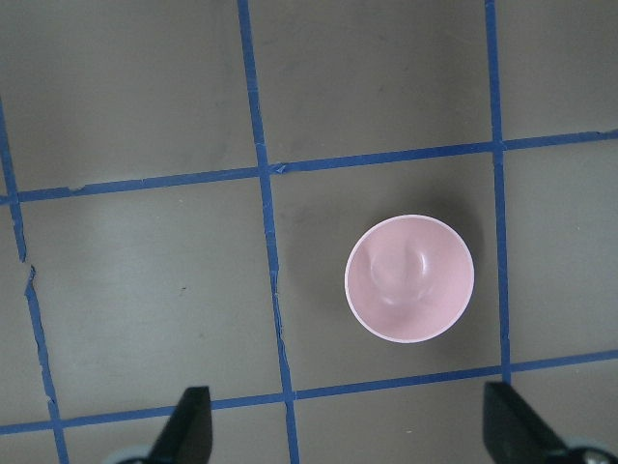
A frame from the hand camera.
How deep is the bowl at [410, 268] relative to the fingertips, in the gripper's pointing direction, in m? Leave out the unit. 0.300
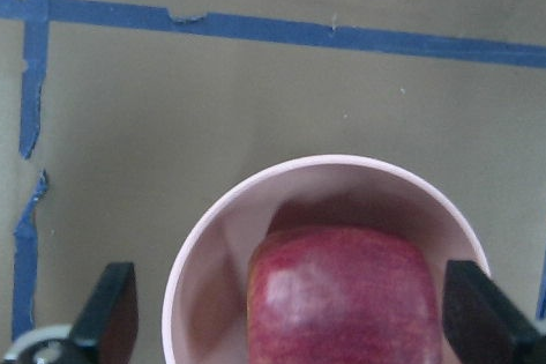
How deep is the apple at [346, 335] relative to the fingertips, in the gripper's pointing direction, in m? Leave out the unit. 0.016
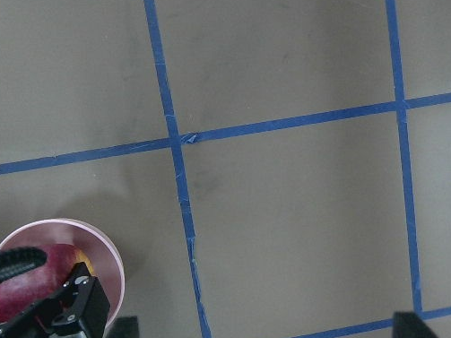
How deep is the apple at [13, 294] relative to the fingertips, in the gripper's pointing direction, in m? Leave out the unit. 0.161
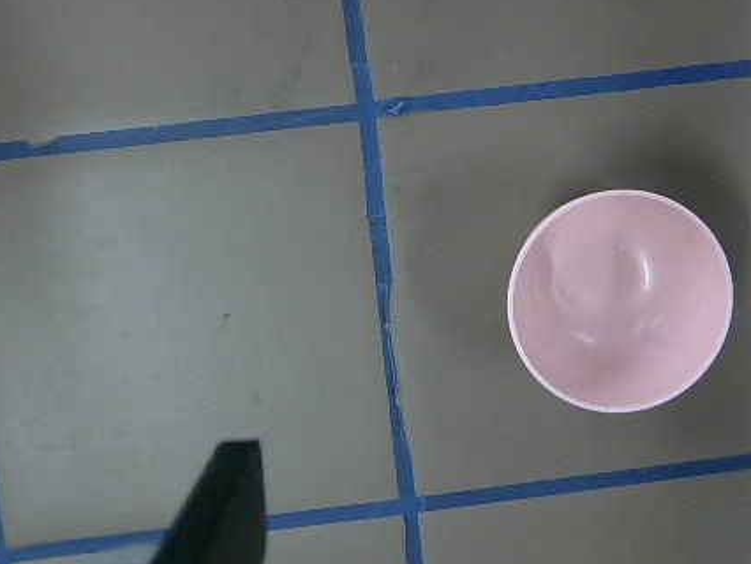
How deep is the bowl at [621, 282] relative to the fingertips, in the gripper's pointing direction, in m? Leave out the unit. 0.316
